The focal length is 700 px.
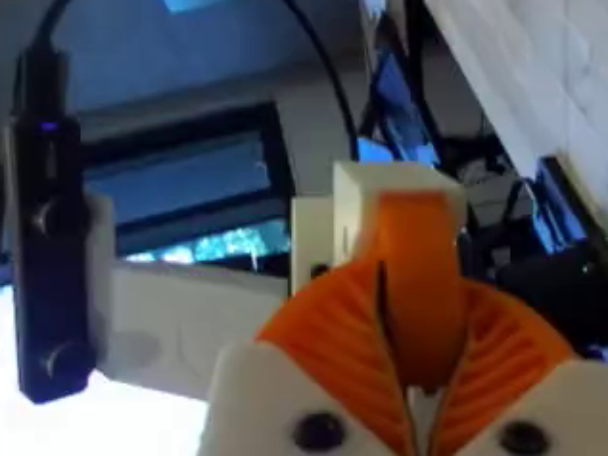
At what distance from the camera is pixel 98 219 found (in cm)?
34.9

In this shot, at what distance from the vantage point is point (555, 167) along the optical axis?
1.526 ft

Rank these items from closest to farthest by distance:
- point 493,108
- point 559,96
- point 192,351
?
point 192,351, point 559,96, point 493,108

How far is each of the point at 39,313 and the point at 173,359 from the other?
0.204ft

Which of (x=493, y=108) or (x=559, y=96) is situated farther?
(x=493, y=108)

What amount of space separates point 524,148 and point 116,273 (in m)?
0.332

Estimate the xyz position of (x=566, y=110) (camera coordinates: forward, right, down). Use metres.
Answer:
(0.429, 0.166, -0.076)

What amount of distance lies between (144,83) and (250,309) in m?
2.021

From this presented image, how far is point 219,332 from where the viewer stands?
1.083 feet

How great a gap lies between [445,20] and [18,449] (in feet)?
5.176

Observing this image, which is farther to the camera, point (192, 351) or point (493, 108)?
point (493, 108)

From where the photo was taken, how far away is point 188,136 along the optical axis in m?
2.404

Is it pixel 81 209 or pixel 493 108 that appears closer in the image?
pixel 81 209

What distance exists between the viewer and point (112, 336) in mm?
343

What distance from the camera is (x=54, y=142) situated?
1.108 feet

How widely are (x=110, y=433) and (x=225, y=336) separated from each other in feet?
5.113

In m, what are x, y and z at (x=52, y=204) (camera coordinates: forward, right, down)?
(0.333, -0.110, -0.010)

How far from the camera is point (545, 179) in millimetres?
473

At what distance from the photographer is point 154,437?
174.0cm

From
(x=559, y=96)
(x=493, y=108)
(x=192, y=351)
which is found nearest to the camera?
(x=192, y=351)

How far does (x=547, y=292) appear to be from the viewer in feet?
1.355

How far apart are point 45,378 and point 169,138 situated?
212.2 cm

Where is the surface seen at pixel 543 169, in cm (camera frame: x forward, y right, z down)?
(47.3, 16.7, -4.1)
